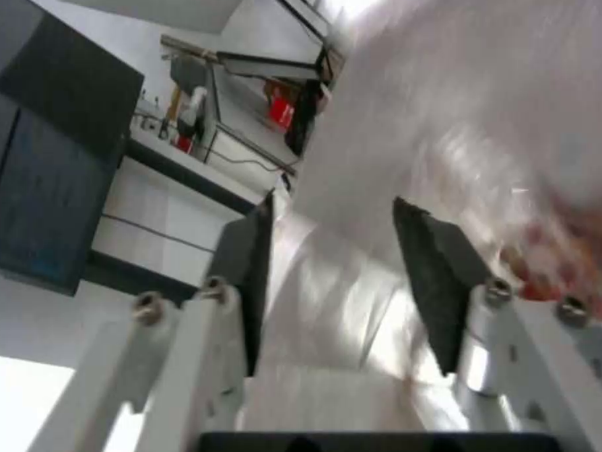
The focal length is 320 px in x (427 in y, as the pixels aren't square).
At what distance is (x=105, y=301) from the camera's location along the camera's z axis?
817mm

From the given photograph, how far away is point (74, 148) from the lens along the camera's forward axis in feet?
2.712

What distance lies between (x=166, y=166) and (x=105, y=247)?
0.386 m

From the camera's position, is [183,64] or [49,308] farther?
[183,64]

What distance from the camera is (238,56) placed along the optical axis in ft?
8.433

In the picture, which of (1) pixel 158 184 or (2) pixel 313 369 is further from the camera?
(1) pixel 158 184

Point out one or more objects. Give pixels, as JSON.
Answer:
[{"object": "box", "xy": [518, 117]}]

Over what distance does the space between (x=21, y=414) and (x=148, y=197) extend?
599mm

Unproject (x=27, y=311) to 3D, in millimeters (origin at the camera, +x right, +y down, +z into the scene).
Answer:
(-587, 138, 693)

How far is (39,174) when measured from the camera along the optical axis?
2.369ft

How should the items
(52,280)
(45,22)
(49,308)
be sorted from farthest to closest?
(45,22)
(49,308)
(52,280)

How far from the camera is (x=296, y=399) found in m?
0.281

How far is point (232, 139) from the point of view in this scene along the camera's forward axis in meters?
1.882

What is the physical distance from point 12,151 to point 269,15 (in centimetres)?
226.0

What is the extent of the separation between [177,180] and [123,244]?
0.354 m

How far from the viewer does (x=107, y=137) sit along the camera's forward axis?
93.1cm

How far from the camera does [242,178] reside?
1825 mm

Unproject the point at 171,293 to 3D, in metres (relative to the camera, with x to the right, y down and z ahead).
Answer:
(-0.322, 0.127, 0.805)
